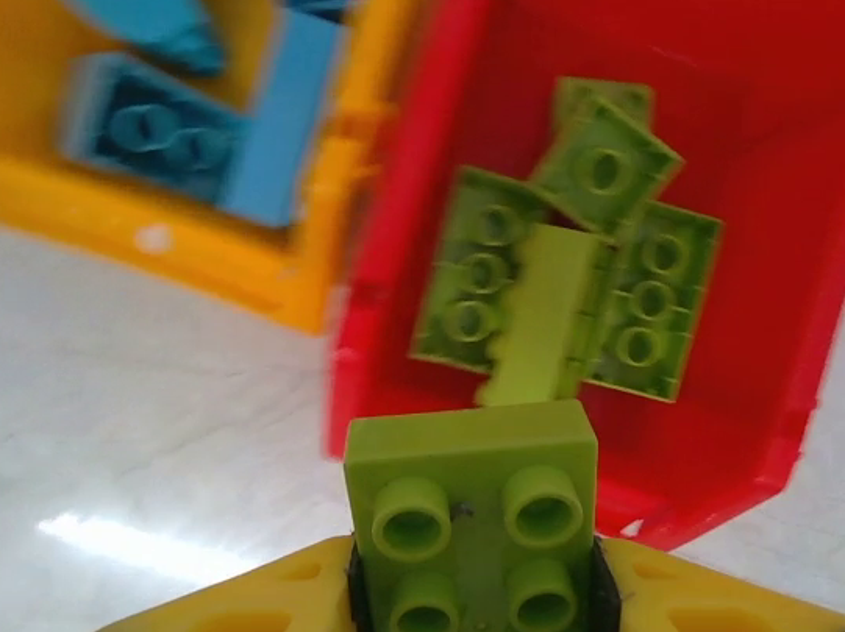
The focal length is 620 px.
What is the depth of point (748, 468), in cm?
16.0
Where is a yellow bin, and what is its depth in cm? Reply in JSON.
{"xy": [280, 275], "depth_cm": 17.9}
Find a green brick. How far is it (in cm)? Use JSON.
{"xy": [474, 501], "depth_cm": 7.8}
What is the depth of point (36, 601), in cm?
22.6
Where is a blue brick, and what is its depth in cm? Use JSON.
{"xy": [138, 124], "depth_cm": 18.2}
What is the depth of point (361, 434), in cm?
7.9
